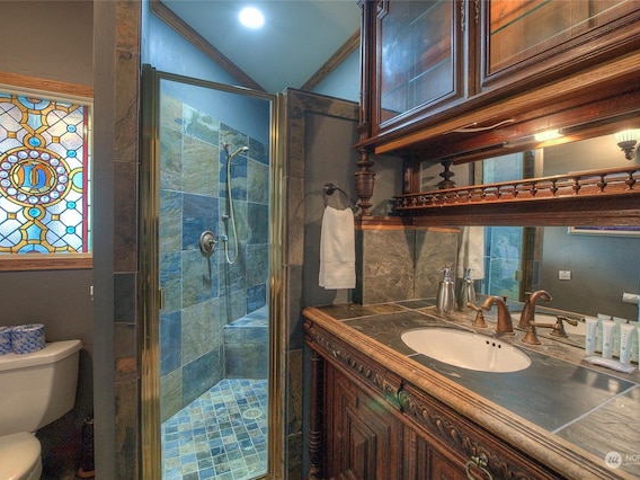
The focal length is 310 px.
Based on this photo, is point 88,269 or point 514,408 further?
point 88,269

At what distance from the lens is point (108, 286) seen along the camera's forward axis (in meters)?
1.22

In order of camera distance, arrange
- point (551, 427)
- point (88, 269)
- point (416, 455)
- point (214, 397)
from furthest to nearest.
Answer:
1. point (214, 397)
2. point (88, 269)
3. point (416, 455)
4. point (551, 427)

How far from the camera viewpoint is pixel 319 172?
4.81ft

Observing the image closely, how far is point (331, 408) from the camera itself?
1.28m

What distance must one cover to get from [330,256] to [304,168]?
43 centimetres

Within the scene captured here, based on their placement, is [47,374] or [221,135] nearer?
[47,374]

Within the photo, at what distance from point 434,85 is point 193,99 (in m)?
1.31

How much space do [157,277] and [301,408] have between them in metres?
0.89

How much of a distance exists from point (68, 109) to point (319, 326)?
171 cm

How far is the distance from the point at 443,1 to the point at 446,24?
0.30 ft

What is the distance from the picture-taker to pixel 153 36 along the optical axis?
5.47 feet

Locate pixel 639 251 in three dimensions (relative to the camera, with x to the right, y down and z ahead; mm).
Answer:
(904, 33, 846)

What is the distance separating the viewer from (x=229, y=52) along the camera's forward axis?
2.09 meters

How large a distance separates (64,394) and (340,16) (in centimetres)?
235

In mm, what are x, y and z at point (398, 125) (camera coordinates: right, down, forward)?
(313, -455, 1215)

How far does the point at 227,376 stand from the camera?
2291 mm

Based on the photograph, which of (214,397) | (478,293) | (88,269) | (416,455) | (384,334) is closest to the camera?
(416,455)

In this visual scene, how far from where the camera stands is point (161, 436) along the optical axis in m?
1.38

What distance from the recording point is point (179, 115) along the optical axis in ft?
5.69

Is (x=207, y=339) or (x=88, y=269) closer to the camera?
(x=88, y=269)

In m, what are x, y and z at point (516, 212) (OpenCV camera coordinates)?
(0.70, -0.10, 1.08)

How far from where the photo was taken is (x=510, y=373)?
30.1 inches
